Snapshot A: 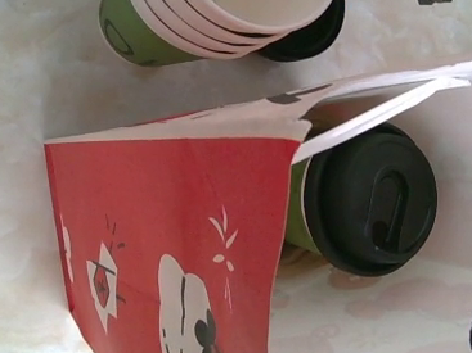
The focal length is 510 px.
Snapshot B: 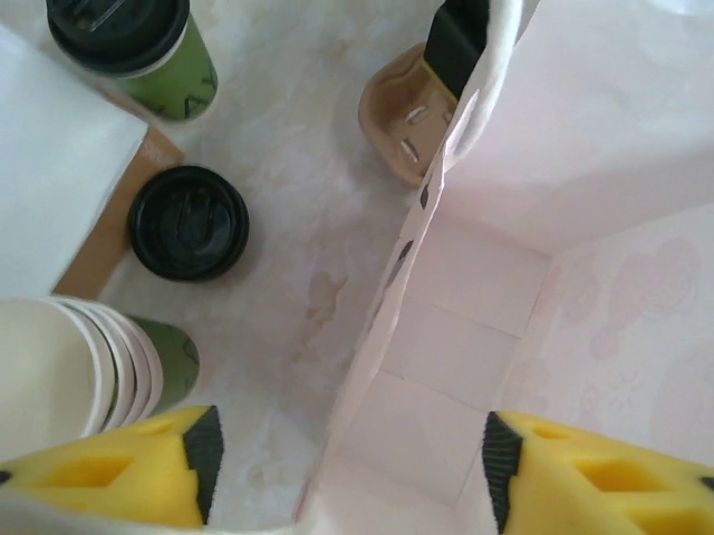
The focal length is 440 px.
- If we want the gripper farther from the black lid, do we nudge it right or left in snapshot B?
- Right.
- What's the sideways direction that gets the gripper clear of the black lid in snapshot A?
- Left.
